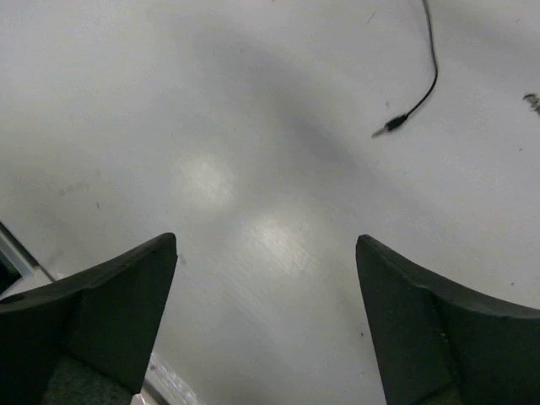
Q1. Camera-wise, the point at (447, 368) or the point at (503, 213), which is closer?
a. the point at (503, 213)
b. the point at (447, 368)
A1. b. the point at (447, 368)

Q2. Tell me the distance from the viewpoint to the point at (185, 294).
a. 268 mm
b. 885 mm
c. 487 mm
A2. a. 268 mm

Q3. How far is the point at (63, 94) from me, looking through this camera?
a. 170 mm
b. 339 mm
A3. b. 339 mm

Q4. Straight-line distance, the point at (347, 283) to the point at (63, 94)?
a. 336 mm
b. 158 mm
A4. a. 336 mm

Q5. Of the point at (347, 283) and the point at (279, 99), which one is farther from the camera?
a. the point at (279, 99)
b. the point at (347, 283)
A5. a. the point at (279, 99)

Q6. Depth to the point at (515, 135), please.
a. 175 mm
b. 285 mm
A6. b. 285 mm

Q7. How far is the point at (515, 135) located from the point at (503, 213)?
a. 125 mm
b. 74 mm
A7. b. 74 mm

